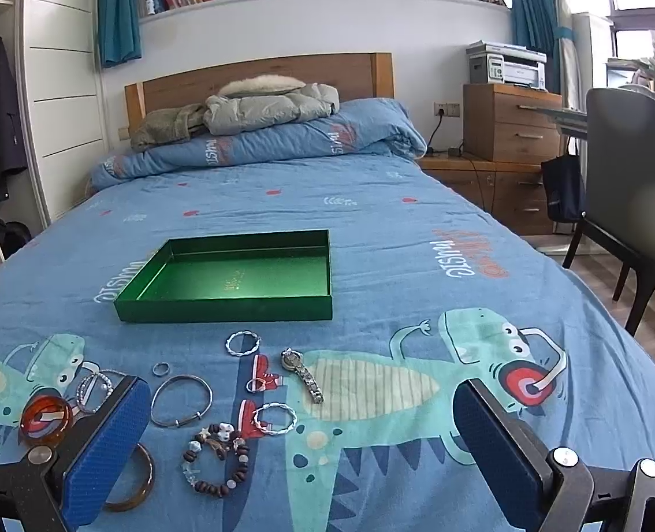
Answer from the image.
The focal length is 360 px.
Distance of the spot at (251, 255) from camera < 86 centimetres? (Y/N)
Y
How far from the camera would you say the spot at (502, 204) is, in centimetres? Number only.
179.1
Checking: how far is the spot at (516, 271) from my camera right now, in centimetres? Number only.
52.8
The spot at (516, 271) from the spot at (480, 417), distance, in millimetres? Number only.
515
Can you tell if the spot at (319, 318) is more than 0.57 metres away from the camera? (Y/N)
N
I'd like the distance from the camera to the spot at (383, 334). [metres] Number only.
0.406
